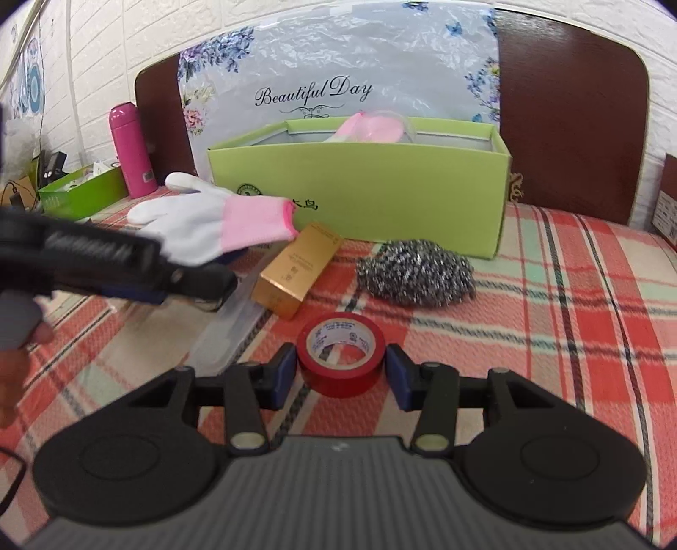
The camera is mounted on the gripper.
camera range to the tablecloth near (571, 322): 17.6cm
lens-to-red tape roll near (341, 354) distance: 15.0cm
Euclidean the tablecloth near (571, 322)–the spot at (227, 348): 23.5cm
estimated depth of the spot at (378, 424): 14.0cm
